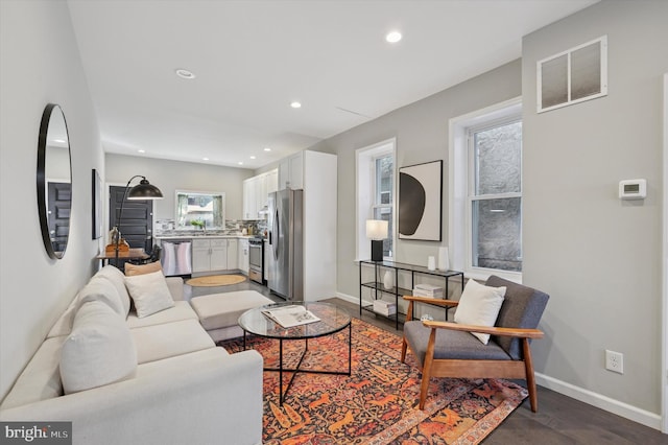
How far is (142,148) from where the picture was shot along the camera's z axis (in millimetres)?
6027

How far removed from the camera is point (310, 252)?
4727 millimetres

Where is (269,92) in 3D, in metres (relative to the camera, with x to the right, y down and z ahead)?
(-0.74, -1.50, 3.44)

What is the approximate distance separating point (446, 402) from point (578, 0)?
9.58ft

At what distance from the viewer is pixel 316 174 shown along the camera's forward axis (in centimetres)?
481

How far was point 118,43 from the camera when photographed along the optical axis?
2.50m

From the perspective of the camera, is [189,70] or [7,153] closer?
[7,153]

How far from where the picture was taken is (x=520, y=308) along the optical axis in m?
2.10

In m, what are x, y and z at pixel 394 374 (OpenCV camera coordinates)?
(0.50, 1.25, 2.46)

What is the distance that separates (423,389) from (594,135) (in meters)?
2.11

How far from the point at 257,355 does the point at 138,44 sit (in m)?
2.71

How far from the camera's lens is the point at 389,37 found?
2412mm

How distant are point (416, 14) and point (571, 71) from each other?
3.97ft

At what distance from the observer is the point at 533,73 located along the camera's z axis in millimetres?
2379

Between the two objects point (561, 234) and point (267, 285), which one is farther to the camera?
point (267, 285)

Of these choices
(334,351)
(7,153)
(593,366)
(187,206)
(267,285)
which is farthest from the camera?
(187,206)

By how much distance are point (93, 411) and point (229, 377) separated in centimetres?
49

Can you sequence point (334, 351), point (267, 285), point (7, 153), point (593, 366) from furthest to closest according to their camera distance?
point (267, 285) > point (334, 351) > point (593, 366) > point (7, 153)

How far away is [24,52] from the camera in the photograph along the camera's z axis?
1272 millimetres

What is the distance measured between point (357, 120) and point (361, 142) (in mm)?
331

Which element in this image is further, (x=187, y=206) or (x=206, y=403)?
(x=187, y=206)

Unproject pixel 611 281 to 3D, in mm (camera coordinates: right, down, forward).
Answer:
(1864, 397, 2002)

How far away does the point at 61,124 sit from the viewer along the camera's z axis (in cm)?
183
